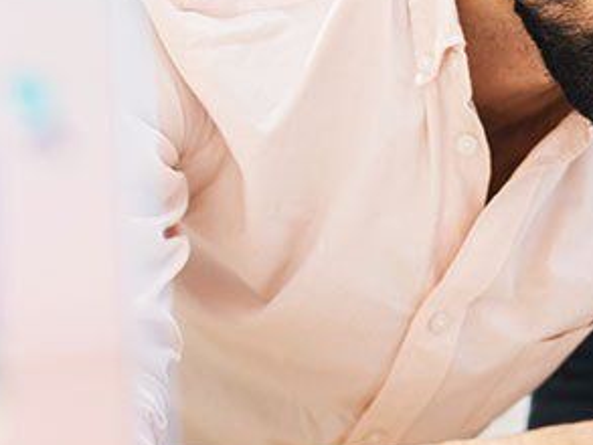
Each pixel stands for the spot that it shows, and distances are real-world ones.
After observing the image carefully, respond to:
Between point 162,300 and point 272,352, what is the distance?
0.35 metres

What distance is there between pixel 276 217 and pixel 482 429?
1.25 feet

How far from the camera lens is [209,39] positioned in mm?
1223

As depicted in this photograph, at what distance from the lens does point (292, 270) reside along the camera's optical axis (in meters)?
1.33

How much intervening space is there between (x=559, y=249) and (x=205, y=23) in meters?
0.41

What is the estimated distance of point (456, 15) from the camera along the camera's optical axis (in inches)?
50.2

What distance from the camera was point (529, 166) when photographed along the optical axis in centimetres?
129

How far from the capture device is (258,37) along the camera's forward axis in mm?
1241

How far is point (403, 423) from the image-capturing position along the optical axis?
4.49 ft

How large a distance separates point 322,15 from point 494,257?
0.94 ft

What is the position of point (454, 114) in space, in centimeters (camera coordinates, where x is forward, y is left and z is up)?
(127, -15, 10)

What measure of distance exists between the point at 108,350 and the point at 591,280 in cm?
100

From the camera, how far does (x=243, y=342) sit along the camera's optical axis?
138cm

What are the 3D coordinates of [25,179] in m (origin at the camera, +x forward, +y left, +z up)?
(0.39, 0.07, 0.01)

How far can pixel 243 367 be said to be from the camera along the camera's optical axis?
55.8 inches

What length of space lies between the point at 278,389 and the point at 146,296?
1.66 ft

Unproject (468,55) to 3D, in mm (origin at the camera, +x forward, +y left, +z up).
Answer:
(1457, -191, 185)

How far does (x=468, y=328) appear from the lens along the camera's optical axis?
4.35 ft
